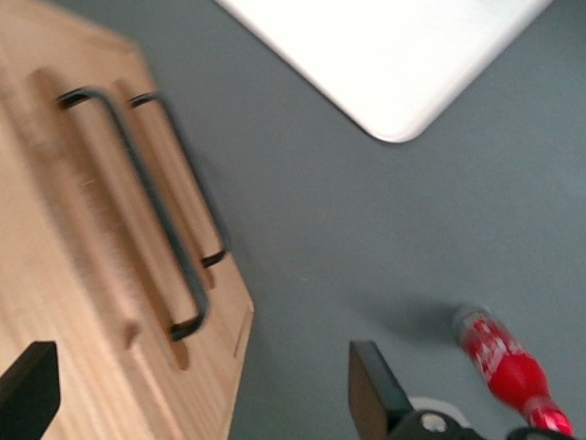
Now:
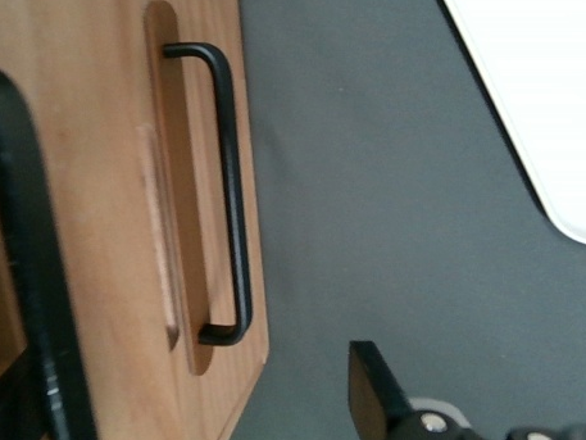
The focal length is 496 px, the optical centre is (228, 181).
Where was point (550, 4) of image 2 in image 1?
[317, 27]
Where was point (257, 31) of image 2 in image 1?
[166, 94]
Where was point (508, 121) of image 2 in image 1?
[325, 94]
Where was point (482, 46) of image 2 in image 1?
[294, 59]
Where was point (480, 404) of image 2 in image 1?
[389, 273]
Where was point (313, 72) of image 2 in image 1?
[208, 106]
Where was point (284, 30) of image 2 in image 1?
[182, 88]
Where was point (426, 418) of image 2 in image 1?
on the gripper
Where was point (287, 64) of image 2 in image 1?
[192, 107]
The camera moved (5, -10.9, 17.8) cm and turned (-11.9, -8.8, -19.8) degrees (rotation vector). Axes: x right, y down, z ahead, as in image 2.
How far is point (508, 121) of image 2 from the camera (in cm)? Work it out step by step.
Match in image 1: (325, 94)
Lens distortion: small
Corrected for the turn = (325, 94) rotated by (11.9, 8.8, 19.8) degrees = (459, 34)
Parallax in y = 34 − 121 = -87 px
Pixels from centre = 34 − 181 = -147 px
Depth = (focal length × move down − pixels from centre × move ahead) / parallax = (496 × (-10.9) − (-147) × 17.8) / (-87) = (-5406.4 − (-2616.6)) / (-87) = -2789.8 / (-87) = 32.1 cm
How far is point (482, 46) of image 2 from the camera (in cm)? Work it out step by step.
Match in image 1: (294, 59)
Lens distortion: small
Corrected for the turn = (294, 59) rotated by (11.9, 8.8, 19.8) degrees = (442, -15)
Parallax in y = -15 − 46 = -61 px
Pixels from centre = -15 − 181 = -196 px
Depth = (focal length × move down − pixels from centre × move ahead) / parallax = (496 × (-10.9) − (-196) × 17.8) / (-61) = (-5406.4 − (-3488.8)) / (-61) = -1917.6 / (-61) = 31.4 cm
